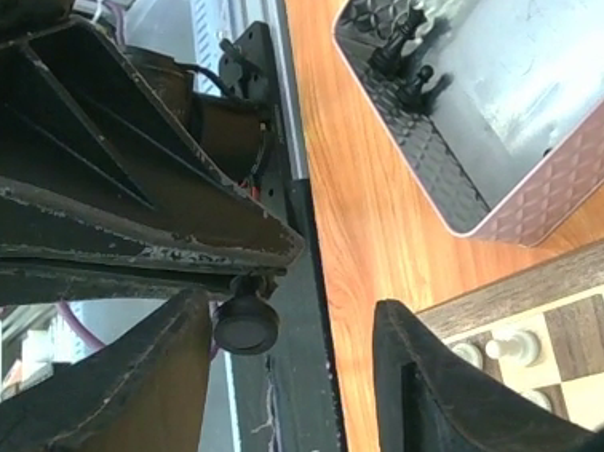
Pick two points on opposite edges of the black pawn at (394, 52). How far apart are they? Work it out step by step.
Physical size ≈ 4.2 cm
Opposite edges: (377, 72), (426, 17)
Apparent size = √((426 − 377)² + (72 − 17)²) = 74 px
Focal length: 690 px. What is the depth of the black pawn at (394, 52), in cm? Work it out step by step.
Depth = focal length × physical size ÷ apparent size = 690 × 4.2 ÷ 74 = 39.2 cm
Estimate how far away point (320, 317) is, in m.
0.468
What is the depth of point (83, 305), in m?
0.838
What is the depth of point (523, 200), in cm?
29.8
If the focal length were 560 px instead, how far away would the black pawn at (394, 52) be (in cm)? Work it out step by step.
Depth = focal length × physical size ÷ apparent size = 560 × 4.2 ÷ 74 = 31.8 cm
